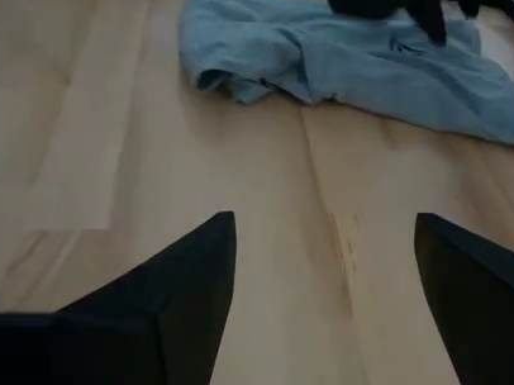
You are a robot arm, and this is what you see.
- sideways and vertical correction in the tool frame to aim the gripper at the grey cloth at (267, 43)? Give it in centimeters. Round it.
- Left 3 centimeters and up 3 centimeters
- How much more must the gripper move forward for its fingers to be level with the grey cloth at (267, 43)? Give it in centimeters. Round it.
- 24 centimeters
